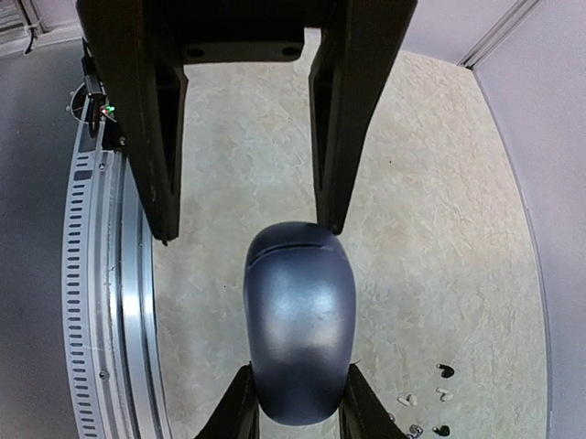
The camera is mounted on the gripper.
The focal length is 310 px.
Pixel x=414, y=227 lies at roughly 46.2 centimeters from the camera.
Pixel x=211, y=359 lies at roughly 34.1 centimeters from the camera.
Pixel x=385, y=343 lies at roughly 39.8 centimeters from the camera.
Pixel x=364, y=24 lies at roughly 7.0 centimeters from the camera.
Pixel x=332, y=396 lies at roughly 7.2 centimeters from the camera.
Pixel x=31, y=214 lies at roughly 32.7 centimeters from the camera.
